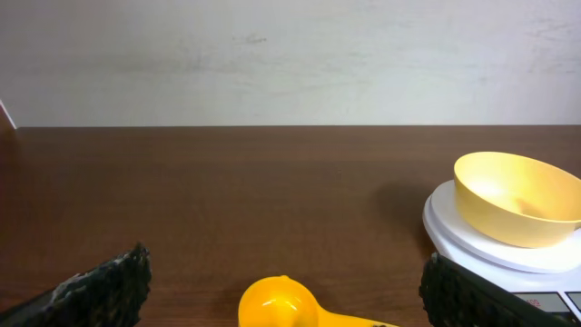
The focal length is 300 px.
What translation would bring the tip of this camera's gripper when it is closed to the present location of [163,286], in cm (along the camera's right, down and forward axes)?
(-12.2, 8.5, 18.9)

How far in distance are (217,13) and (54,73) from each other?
1.122 ft

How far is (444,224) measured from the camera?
12.27 inches

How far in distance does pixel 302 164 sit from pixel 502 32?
0.448 m

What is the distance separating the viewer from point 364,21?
0.527m

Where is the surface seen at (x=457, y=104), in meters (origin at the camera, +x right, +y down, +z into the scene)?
(0.347, -0.125, 0.608)

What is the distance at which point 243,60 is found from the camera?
1.830ft

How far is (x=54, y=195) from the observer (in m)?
0.409

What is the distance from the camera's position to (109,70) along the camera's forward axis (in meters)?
0.561

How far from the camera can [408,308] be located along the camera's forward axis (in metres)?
0.265

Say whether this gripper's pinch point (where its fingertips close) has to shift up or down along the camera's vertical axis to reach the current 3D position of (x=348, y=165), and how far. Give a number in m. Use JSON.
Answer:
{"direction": "up", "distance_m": 0.031}

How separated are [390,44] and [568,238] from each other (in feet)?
1.328

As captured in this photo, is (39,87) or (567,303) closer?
(567,303)

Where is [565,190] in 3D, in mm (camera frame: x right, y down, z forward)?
(279, 26, 297)

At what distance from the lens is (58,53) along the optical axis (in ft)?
1.784

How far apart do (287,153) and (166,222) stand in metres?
0.234

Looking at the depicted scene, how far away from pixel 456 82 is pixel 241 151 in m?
0.446

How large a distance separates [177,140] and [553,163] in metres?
0.666

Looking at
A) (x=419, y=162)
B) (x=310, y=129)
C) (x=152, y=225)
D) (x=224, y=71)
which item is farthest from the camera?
(x=310, y=129)

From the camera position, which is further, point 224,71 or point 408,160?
point 224,71

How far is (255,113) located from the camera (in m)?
0.612

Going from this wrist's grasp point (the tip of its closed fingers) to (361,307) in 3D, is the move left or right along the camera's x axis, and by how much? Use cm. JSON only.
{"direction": "right", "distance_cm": 6.5}

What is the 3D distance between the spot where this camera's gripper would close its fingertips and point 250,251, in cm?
24.1

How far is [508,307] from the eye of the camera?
6.3 centimetres

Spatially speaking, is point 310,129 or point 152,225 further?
point 310,129

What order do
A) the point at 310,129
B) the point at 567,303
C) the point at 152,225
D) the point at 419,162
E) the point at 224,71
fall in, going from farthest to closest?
the point at 310,129
the point at 224,71
the point at 419,162
the point at 152,225
the point at 567,303

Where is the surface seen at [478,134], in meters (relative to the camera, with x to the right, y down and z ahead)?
(0.381, -0.060, 0.593)
